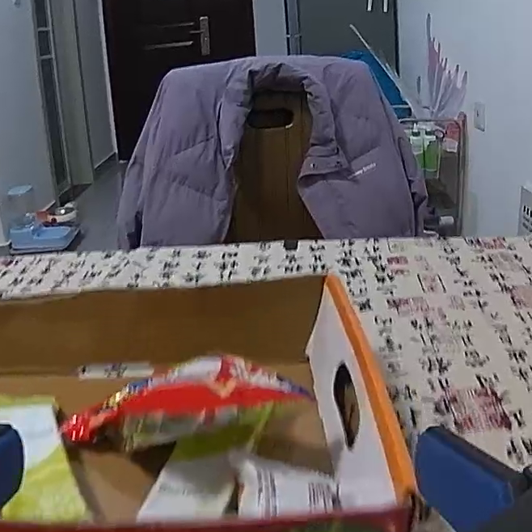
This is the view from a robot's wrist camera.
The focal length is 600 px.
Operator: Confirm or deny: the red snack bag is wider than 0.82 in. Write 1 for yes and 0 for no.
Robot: 1
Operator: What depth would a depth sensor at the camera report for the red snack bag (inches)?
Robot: about 11.2 in
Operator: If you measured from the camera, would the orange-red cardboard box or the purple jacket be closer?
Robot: the orange-red cardboard box
